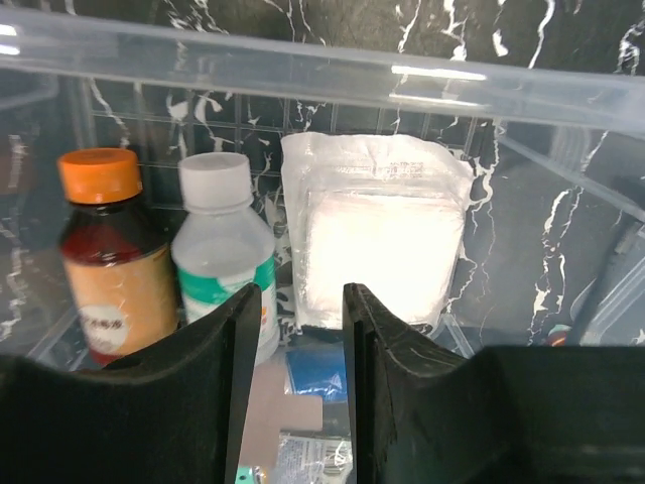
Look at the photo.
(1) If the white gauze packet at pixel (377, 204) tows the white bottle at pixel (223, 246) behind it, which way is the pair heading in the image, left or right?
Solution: Right.
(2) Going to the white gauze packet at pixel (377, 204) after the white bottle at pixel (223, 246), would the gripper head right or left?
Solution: Right.
